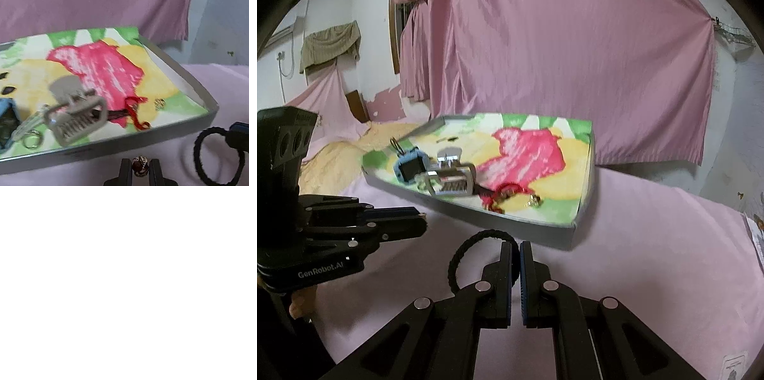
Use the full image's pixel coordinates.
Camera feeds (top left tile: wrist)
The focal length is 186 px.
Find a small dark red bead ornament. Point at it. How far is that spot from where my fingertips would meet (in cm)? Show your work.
Where the fingertips would meet: pixel (139, 165), depth ≈ 13.1 cm
Small dark red bead ornament: pixel (140, 166), depth ≈ 12.1 cm
Forward = object depth - fingertip depth = 12.1 - 13.1 = -1.0 cm
Right of the fingertips ≈ 0.1 cm
Down from the fingertips ≈ -0.2 cm
Straight-line distance = sqrt(forward^2 + right^2 + down^2) = sqrt((-1.0)^2 + 0.1^2 + (-0.2)^2) = 1.0 cm
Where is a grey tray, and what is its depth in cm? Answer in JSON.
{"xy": [143, 142], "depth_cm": 18.1}
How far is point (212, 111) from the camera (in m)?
0.20
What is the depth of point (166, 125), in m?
0.17
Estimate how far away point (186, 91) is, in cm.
26.0
